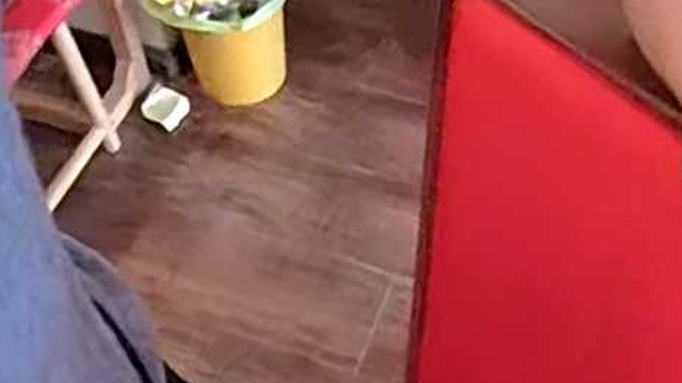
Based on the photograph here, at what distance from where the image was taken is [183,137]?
1831mm

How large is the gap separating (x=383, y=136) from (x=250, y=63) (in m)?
0.27

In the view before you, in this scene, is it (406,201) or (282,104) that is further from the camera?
(282,104)

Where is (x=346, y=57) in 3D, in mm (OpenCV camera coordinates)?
(11, -250, 1826)

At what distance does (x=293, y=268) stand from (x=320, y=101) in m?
0.35

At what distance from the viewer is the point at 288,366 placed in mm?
1541

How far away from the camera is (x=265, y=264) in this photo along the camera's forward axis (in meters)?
1.64

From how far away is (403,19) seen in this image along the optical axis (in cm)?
194.5

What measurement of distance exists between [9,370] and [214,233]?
4.757 ft

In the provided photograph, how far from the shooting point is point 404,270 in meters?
1.55

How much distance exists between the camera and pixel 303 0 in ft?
6.85

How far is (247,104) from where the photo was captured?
5.962 feet

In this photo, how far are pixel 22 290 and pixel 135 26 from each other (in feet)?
5.44

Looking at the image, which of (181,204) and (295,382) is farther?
(181,204)

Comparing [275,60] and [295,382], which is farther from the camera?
[275,60]

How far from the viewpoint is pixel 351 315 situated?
1.55 metres

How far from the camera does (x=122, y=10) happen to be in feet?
5.83

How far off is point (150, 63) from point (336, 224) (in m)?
0.55

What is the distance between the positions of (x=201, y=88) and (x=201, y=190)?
246 millimetres

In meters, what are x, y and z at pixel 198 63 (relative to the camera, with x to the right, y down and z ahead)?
(-0.264, -0.237, 1.817)

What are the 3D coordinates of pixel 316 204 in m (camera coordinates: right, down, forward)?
(-0.042, 0.022, 1.665)
